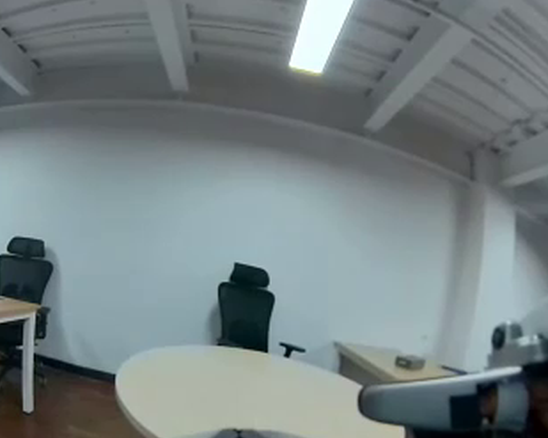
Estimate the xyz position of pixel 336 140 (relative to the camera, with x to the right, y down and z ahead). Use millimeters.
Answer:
(530, -674, 2396)

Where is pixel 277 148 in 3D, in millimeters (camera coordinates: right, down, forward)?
(35, -581, 2285)

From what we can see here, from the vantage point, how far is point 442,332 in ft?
7.347

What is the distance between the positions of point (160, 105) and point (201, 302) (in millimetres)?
1667

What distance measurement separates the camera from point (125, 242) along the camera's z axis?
190.6 centimetres

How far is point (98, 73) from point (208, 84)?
3.303 feet

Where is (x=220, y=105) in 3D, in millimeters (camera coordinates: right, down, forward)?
(-399, -928, 2178)

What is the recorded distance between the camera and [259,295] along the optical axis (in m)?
1.939

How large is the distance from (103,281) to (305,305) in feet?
5.360

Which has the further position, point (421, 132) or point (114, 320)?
point (421, 132)

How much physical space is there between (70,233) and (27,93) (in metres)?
1.465

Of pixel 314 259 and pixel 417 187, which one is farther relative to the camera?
pixel 417 187

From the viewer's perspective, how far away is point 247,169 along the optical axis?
2.201 metres

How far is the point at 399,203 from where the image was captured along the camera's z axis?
239.2cm

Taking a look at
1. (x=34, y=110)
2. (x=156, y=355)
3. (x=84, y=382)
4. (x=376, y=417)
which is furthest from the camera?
(x=34, y=110)

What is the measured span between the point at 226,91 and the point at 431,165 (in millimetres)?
1882

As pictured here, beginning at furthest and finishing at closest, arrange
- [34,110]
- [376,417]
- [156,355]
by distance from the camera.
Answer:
[34,110] > [156,355] > [376,417]

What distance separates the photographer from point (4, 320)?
839 millimetres

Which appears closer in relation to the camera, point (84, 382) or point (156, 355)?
point (156, 355)

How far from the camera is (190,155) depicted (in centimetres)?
214.8

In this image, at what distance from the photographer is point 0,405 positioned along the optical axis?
82.5cm

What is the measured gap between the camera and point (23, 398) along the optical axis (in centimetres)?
90.0

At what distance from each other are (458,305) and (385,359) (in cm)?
126.2
